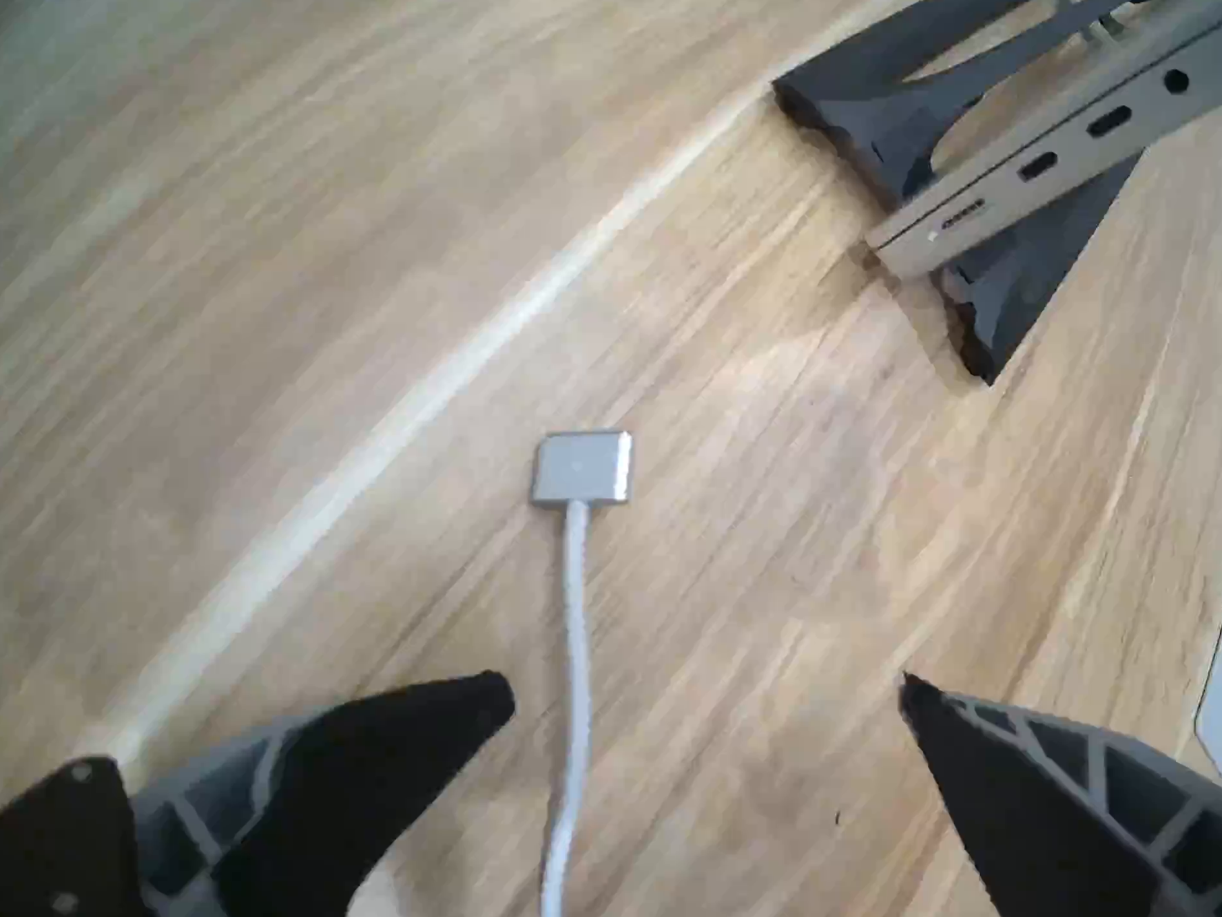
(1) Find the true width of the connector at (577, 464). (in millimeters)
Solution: A grasp on the connector at (577, 464) requires a jaw opening of about 13 mm.
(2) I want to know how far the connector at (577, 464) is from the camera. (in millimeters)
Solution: From the viewpoint of this photo, the connector at (577, 464) is 114 mm away.
